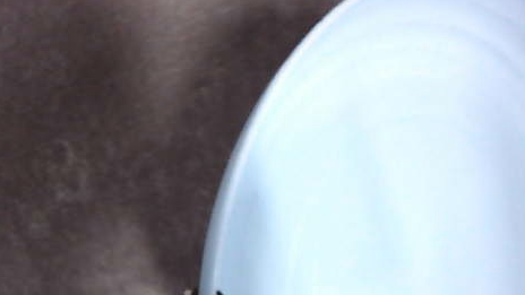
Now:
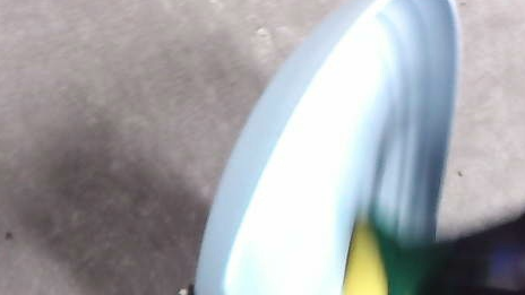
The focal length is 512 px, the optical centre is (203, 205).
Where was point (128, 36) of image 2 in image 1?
out of view
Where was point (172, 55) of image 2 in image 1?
out of view
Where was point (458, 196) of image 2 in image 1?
out of view
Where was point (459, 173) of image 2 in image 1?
out of view
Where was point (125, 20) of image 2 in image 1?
out of view
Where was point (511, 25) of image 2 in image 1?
out of view
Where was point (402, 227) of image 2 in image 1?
out of view
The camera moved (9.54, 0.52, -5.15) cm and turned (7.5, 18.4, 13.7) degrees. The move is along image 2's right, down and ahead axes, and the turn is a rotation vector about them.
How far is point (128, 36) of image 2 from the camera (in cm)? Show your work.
Same point in image 1: out of view, so can't triangulate
Depth ≈ 26.4 cm
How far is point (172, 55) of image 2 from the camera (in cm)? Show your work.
Same point in image 1: out of view, so can't triangulate
Depth ≈ 27.3 cm
